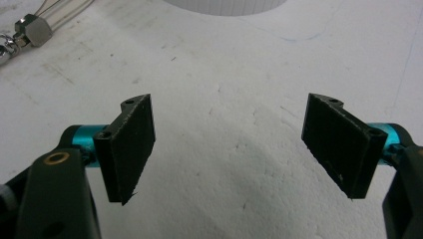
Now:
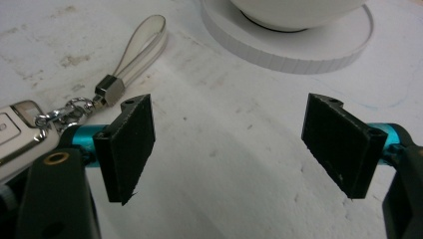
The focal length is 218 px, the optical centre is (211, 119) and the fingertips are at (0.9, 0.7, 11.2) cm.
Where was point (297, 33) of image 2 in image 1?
out of view
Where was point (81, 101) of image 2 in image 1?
[1, 37]
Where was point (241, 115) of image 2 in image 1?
[167, 50]
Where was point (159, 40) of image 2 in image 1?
out of view
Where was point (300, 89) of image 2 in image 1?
[227, 28]
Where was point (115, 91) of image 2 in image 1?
[39, 32]
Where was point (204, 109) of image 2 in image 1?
[131, 46]
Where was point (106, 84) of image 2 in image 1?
[26, 21]
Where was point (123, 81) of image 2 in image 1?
[47, 22]
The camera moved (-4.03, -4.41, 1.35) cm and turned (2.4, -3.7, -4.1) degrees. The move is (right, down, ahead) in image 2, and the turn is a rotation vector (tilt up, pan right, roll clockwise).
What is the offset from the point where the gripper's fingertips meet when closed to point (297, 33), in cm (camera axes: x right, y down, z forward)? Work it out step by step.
Match in image 1: out of view, so can't triangulate
Estimated depth ~ 18.6 cm
Right of the camera ~ 7.5 cm
Down from the camera ~ -7.4 cm
Offset = (right, down, depth) - fingertips = (7.5, -7.4, 18.6) - (0.9, 0.7, 11.2) = (6.6, -8.1, 7.4) cm
Between the fingers? no
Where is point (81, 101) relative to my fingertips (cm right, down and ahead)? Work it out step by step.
Match in image 1: (1, 37)
Lens distortion: small
Without the rotation = (1, 37) rotated by (-2.4, 3.7, 4.1) degrees = (35, 38)
Shift in y = 38 - 101 = -63 px
Pixels from centre = 38 - 119 = -81 px
Depth = (focal length * move down - pixels from centre * move ahead) / shift = (218 * (-4.41) - (-81) * 1.35) / (-63) = (-961.38 - (-109.35)) / (-63) = -852.03 / (-63) = 13.5 cm
Right of the camera = (x - centre x) * depth / focal length = (81 - 211) * 13.5 / 218 = -8.1 cm
Down from the camera = (y - centre y) * depth / focal length = (101 - 119) * 13.5 / 218 = -1.1 cm
Offset = (right, down, depth) - fingertips = (-8.1, -1.1, 13.5) - (0.9, 0.7, 11.2) = (-9.0, -1.8, 2.3) cm
Between the fingers? no
